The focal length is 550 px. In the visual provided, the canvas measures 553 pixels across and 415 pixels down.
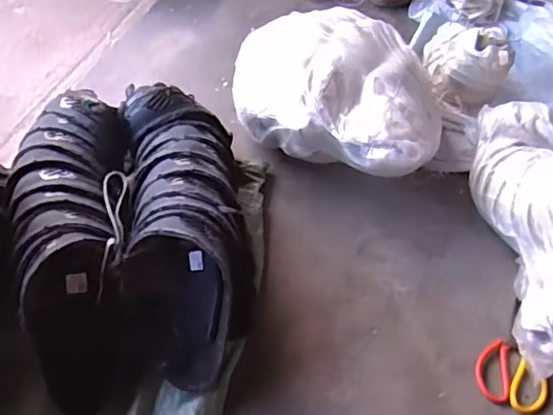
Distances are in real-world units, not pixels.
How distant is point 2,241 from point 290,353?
1.486 ft

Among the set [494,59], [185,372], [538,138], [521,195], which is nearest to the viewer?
[185,372]

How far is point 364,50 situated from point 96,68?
66.8cm

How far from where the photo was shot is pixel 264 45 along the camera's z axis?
113.9 centimetres

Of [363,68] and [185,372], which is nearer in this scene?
[185,372]

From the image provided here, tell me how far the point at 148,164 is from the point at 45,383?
34.2 centimetres

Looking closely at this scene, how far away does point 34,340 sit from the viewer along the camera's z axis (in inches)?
30.74

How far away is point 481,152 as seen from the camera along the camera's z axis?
99.7 cm

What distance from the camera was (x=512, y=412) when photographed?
80.0 cm

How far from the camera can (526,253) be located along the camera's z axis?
0.86 m

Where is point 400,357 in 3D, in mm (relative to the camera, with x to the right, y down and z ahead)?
(196, 236, 861)

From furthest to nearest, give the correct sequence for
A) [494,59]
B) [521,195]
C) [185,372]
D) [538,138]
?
[494,59] → [538,138] → [521,195] → [185,372]

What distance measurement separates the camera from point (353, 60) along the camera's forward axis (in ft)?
3.33

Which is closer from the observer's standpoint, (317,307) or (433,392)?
(433,392)

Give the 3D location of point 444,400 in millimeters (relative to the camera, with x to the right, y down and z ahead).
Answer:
(252, 287, 813)

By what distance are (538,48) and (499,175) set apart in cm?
45.2

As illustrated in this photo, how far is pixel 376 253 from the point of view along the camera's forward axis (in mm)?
974

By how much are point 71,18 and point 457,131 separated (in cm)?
103.5

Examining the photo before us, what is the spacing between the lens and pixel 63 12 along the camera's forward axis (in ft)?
4.89

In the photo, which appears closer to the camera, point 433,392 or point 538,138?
point 433,392

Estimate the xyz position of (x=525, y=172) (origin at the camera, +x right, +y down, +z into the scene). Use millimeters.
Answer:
(420, -59, 893)

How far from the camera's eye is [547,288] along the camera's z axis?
0.80 metres

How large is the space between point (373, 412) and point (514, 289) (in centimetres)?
31.9
